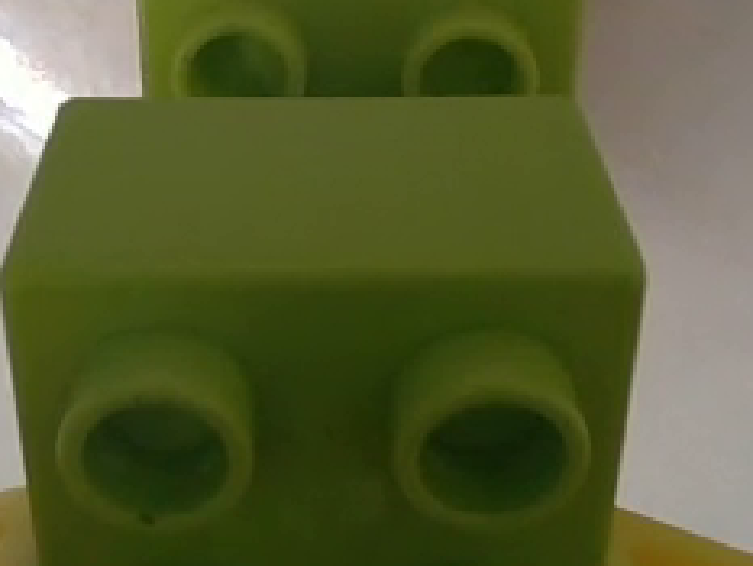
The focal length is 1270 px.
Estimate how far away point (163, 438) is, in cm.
7.0
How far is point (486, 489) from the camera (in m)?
0.069
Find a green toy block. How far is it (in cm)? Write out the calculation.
Location: (321, 337)
Edges: (30, 485), (612, 485)
Apparent size = 612 − 30 = 582 px
Real size ≈ 3.2 cm
Distance from the camera = focal length × real size ÷ apparent size = 1270 × 3.2 ÷ 582 = 7.0 cm
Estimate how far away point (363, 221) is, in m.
0.070
